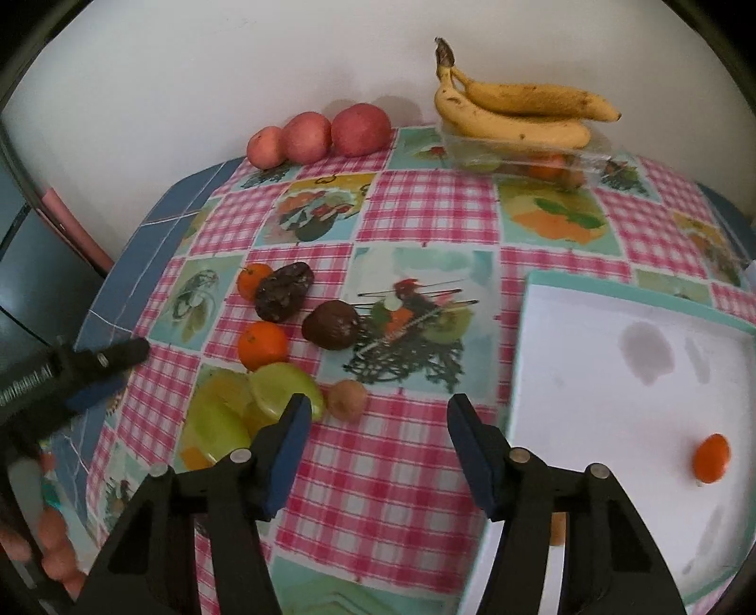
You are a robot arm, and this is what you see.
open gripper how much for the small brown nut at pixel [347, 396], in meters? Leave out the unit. 0.024
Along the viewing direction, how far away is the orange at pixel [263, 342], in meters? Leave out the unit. 0.190
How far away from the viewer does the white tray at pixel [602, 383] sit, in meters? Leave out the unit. 0.146
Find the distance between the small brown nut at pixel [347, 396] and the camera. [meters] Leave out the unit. 0.168
